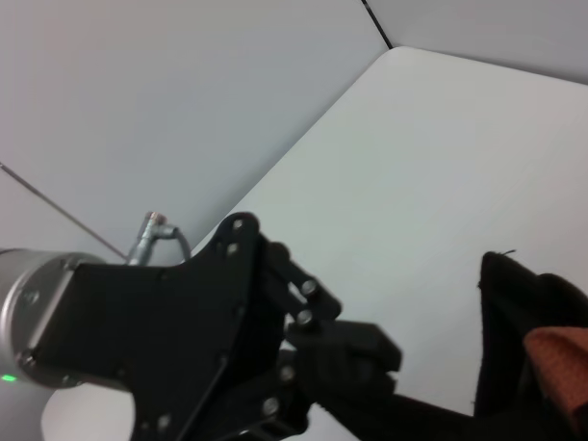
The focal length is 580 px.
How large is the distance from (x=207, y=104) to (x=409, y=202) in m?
0.269

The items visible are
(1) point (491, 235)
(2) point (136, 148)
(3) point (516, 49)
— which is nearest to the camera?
(1) point (491, 235)

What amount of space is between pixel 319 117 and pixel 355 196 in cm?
19.5

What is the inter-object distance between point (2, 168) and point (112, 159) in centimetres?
10.6

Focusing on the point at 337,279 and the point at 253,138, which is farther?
the point at 253,138

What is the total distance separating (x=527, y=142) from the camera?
1.625 ft

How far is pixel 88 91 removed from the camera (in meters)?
0.598

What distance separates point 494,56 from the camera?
0.593 meters

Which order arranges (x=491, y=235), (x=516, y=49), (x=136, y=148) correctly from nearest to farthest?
(x=491, y=235), (x=516, y=49), (x=136, y=148)

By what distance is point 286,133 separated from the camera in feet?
2.383

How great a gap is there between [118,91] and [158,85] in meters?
0.042

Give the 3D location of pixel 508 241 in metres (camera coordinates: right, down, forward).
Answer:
(0.163, 0.016, 0.444)

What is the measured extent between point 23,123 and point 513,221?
0.464 meters

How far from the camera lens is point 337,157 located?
2.093ft

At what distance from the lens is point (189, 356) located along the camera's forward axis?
174mm

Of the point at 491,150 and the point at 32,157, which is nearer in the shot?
the point at 491,150

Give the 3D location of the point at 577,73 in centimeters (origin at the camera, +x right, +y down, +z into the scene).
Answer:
(25.0, -13.0, 51.8)

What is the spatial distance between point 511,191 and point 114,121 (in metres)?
0.403

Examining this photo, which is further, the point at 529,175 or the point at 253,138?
the point at 253,138

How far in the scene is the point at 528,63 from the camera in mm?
559

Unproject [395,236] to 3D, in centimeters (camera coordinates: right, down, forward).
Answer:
(8.9, 1.4, 51.5)

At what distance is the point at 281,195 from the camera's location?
651mm

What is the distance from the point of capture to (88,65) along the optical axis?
23.18 inches
